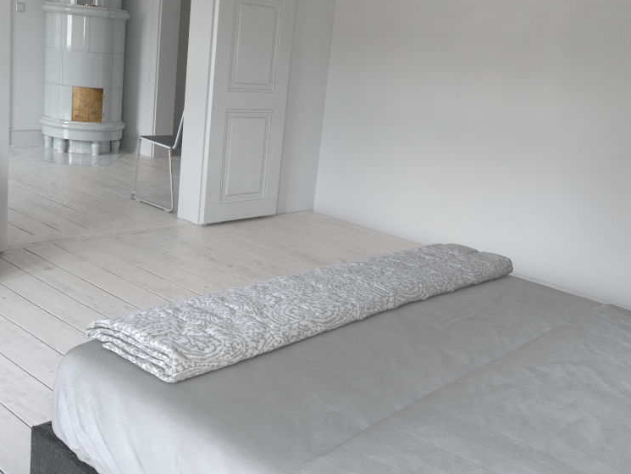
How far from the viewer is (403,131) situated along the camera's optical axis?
5.14 m

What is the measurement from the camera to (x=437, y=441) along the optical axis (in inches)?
52.9

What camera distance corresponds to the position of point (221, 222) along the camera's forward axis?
16.7 feet

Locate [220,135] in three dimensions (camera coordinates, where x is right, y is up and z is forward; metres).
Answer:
(-0.61, 0.65, 4.82)

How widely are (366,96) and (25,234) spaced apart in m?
2.45

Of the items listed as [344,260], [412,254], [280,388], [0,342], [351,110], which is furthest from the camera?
[351,110]

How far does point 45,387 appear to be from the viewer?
8.53 feet

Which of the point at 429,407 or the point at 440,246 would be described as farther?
the point at 440,246

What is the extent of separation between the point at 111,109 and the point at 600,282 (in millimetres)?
4695

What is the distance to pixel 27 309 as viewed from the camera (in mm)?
3262

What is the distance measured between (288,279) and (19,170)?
460 cm

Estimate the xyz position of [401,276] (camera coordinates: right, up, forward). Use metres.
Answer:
(0.25, -0.11, 2.21)

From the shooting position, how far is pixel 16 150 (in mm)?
6881

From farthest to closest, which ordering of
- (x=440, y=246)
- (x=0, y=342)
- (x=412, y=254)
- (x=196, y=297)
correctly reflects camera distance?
(x=0, y=342)
(x=440, y=246)
(x=412, y=254)
(x=196, y=297)

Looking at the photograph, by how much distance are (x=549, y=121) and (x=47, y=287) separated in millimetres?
2939

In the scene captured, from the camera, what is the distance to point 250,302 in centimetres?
188

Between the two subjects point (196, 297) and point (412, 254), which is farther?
point (412, 254)

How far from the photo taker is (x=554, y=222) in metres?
4.49

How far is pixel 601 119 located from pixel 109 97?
453 centimetres

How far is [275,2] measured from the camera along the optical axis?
16.1 ft

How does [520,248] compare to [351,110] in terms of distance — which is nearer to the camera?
[520,248]

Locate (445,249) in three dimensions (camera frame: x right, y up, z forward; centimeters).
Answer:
(45, -4, 262)

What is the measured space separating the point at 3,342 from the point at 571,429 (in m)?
2.27
